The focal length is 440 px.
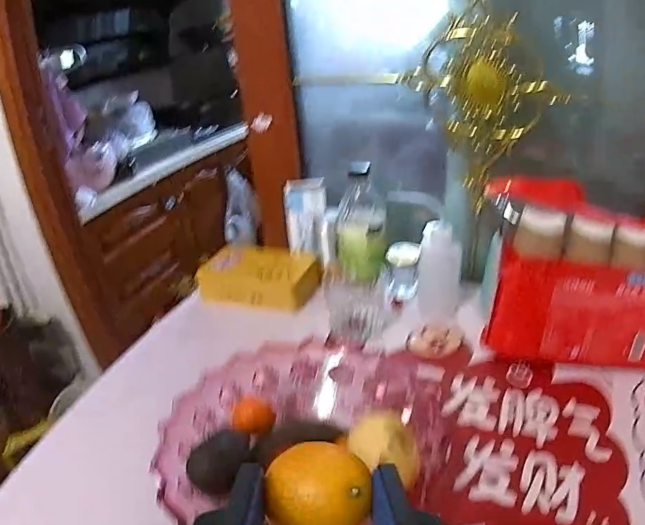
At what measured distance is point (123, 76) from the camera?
6.244 ft

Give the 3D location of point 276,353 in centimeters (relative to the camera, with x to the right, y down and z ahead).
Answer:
(-5.3, 10.3, 48.4)

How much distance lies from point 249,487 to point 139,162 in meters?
1.622

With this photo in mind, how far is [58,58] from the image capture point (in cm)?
111.7

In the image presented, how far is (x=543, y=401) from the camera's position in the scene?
460 mm

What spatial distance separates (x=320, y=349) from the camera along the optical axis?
48.1cm

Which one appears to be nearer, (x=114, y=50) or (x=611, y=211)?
(x=611, y=211)

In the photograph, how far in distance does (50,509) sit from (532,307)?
62.1 cm

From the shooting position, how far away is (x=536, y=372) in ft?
1.653

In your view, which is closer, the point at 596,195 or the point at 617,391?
the point at 617,391

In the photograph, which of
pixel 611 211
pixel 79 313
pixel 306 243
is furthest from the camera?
pixel 79 313

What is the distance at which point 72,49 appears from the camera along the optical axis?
1.179 meters

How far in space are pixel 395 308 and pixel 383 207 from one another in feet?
0.509

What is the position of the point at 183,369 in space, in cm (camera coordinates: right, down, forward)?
(-19.2, 14.1, 56.2)

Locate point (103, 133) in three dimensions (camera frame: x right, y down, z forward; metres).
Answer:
(-0.809, -0.533, 1.455)

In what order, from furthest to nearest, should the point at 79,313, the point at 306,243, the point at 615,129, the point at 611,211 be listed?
the point at 79,313 → the point at 306,243 → the point at 611,211 → the point at 615,129

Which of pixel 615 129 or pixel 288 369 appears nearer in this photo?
pixel 288 369

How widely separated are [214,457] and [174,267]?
4.814 feet

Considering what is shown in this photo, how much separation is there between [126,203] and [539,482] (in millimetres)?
1481

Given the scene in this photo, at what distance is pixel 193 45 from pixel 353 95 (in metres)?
1.879

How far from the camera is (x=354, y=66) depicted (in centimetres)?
65.4

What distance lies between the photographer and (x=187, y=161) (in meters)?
1.708

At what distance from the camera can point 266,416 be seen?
41.4cm
